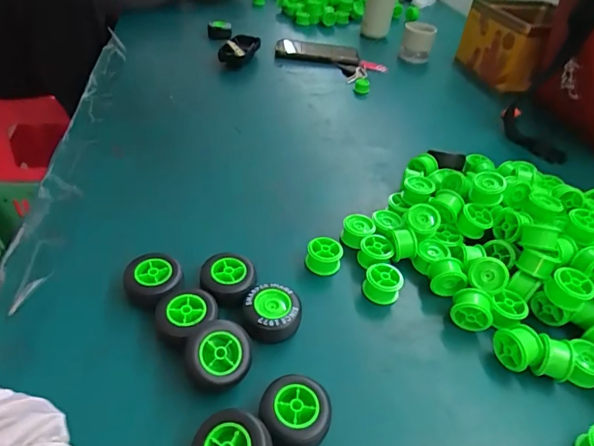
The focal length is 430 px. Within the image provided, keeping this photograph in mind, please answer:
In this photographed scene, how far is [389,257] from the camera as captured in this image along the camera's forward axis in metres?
0.425

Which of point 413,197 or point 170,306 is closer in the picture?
point 170,306

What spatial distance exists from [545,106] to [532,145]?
0.223ft

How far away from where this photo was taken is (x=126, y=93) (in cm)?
72.3

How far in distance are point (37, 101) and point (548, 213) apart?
1285 millimetres

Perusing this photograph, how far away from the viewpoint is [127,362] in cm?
33.1

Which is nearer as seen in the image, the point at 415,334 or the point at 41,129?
the point at 415,334

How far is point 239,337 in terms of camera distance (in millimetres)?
328

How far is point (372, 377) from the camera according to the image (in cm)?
33.5

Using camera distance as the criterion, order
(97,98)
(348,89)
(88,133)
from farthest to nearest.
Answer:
1. (348,89)
2. (97,98)
3. (88,133)

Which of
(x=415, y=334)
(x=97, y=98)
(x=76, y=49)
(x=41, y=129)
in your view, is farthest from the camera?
(x=41, y=129)

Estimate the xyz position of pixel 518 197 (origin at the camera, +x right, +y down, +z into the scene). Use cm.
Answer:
(23.9, -2.7, 46.7)

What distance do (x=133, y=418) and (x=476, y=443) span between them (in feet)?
0.795

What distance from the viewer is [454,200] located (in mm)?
463

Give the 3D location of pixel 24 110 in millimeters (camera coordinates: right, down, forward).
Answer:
(-784, -323, 1241)

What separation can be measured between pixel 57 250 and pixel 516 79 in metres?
0.799

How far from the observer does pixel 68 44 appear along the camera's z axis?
1.002m

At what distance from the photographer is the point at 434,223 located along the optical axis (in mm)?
436

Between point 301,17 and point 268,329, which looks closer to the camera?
point 268,329

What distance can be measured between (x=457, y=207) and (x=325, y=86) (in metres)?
0.443

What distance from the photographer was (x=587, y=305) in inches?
15.11

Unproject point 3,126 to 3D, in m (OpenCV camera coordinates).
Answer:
(-0.885, -0.290, 1.302)

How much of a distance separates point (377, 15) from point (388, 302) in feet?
2.619
